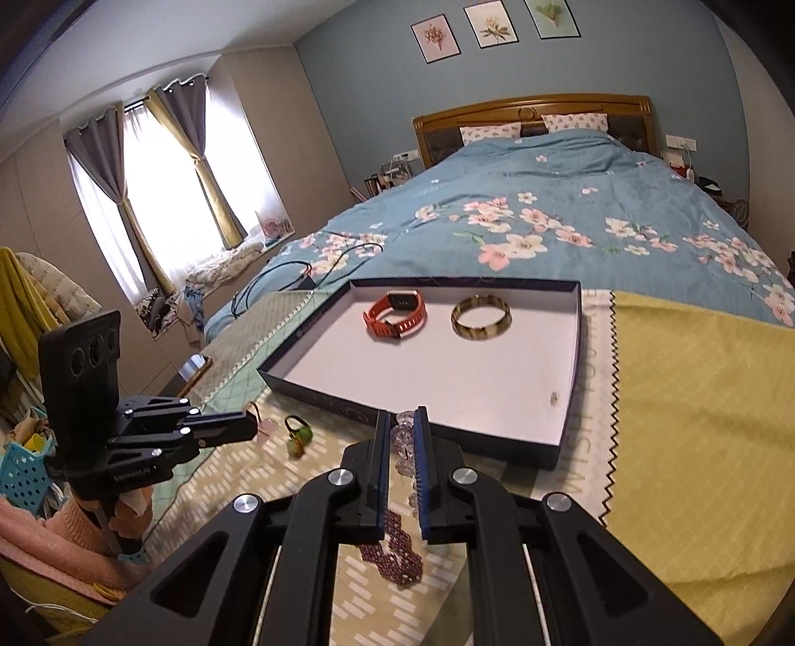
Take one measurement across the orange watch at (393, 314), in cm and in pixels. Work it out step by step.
True size ≈ 7.0 cm
Edge pixels: (369, 330), (421, 297)
Apparent size = √((421 - 369)² + (330 - 297)²) = 62 px
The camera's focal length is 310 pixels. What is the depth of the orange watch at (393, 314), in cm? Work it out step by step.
Depth = focal length · true size / apparent size = 310 · 7.0 / 62 = 35.0 cm
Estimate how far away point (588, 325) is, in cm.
25.2
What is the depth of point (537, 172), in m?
1.056
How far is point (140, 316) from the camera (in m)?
1.486
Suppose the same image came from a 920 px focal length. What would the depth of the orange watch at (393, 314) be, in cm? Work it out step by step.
Depth = focal length · true size / apparent size = 920 · 7.0 / 62 = 103.9 cm
